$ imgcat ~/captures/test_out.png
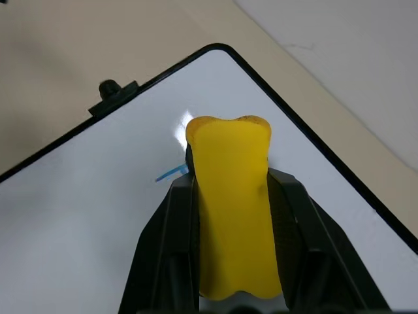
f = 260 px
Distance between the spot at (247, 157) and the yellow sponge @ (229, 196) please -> 1.6 cm.
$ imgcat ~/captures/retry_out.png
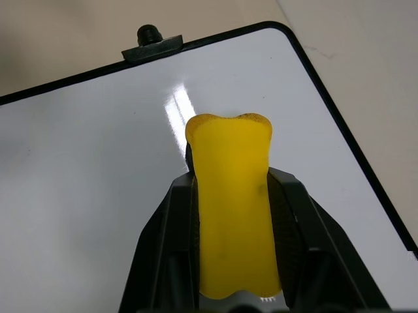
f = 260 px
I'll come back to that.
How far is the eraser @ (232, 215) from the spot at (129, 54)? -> 10.4 cm.
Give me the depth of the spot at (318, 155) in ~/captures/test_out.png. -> 14.4 cm.
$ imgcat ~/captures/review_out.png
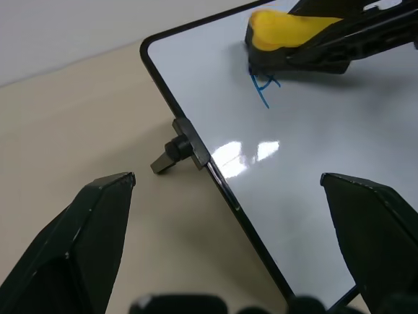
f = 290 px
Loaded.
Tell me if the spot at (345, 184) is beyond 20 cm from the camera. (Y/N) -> N.
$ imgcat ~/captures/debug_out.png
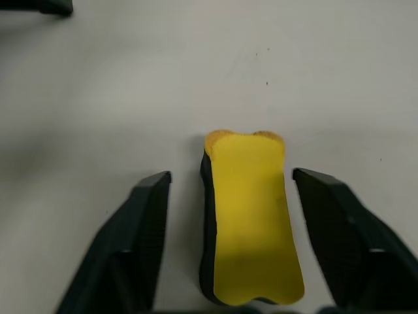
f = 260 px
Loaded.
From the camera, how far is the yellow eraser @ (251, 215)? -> 9.7 cm.
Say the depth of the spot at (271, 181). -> 11.0 cm.
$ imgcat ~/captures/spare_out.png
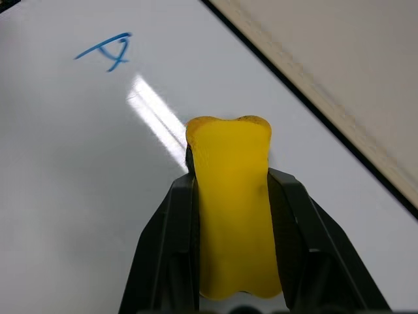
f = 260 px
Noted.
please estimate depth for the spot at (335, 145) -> 12.5 cm.
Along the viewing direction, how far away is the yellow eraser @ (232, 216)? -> 9.0 cm.
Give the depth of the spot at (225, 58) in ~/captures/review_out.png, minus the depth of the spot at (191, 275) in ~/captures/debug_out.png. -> 9.0 cm.
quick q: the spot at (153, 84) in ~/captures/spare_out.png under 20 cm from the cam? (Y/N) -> Y.
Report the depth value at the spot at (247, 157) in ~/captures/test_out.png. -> 9.6 cm.
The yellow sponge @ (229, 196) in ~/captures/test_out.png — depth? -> 9.2 cm.
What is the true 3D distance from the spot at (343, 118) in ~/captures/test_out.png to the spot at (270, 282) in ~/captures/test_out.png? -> 13.2 cm.
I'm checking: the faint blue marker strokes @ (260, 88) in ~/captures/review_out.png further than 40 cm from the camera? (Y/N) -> N.
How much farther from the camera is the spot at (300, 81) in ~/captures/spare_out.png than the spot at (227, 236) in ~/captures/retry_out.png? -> 4.7 cm.
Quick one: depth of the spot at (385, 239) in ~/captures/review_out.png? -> 7.0 cm.
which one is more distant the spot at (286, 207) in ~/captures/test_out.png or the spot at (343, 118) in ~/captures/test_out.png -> The spot at (343, 118) in ~/captures/test_out.png.
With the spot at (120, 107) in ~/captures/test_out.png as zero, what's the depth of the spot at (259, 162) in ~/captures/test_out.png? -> -5.6 cm.
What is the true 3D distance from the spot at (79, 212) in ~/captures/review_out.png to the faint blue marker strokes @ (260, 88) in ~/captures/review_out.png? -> 15.0 cm.
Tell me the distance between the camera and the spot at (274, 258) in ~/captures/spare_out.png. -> 8.7 cm.
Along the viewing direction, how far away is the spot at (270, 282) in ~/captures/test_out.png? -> 8.6 cm.
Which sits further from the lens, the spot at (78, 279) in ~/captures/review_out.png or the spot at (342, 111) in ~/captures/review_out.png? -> The spot at (342, 111) in ~/captures/review_out.png.
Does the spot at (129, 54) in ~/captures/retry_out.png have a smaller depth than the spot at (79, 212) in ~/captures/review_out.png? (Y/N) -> N.
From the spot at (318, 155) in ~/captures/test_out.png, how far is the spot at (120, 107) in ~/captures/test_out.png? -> 11.7 cm.
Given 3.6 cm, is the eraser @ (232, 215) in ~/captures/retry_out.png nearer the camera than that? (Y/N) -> N.
